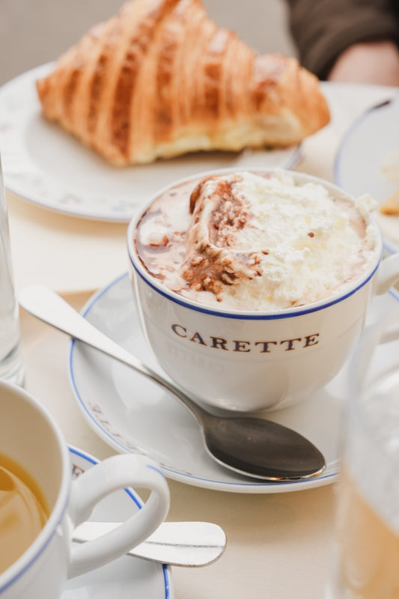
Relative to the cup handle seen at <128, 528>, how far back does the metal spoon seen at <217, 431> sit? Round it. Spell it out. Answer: seven centimetres
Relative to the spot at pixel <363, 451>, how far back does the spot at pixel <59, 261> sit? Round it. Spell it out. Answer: twenty-four centimetres
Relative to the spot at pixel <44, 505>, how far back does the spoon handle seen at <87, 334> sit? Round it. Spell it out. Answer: ten centimetres
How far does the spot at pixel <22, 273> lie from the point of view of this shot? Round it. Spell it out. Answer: forty-seven centimetres
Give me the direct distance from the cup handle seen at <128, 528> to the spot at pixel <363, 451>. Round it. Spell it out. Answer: nine centimetres
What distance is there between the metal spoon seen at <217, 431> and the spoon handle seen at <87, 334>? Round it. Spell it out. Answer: seven centimetres
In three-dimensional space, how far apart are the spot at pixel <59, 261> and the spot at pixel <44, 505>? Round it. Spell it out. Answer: nineteen centimetres
